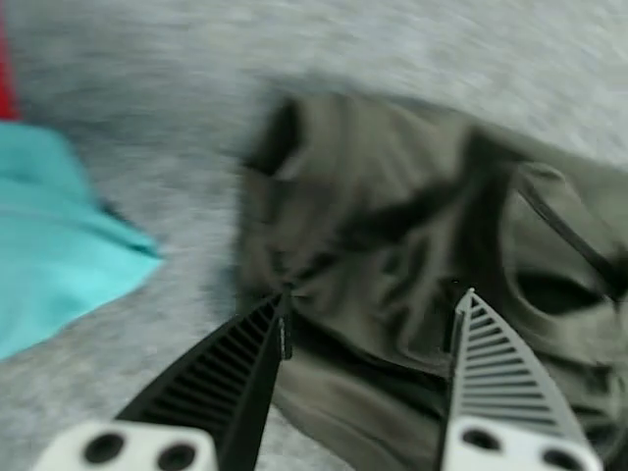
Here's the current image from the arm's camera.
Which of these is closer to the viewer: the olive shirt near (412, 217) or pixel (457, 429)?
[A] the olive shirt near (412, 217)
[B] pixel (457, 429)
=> B
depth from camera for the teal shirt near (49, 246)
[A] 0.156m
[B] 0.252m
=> A
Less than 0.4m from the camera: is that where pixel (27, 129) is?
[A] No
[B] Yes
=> B
